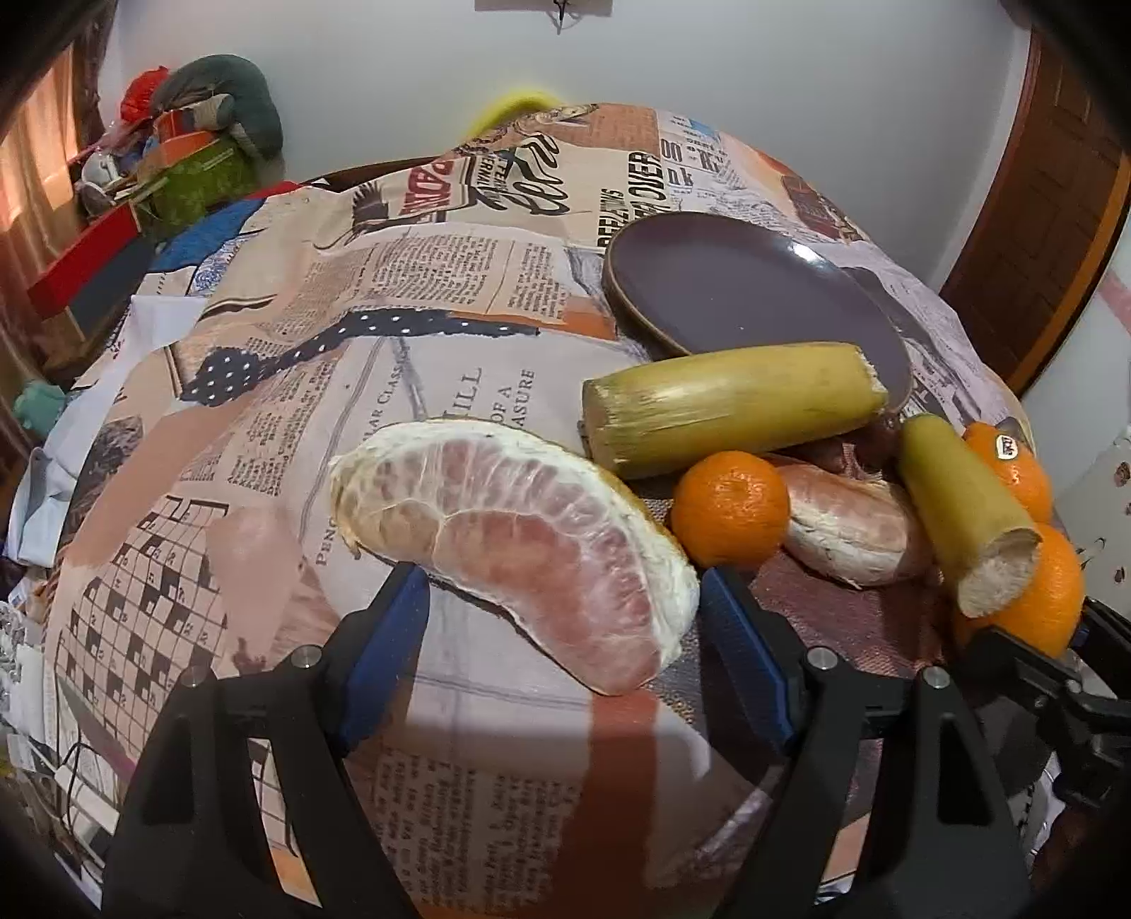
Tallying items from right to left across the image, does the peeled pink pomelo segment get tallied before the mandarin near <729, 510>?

no

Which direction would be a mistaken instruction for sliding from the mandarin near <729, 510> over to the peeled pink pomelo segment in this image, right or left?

right

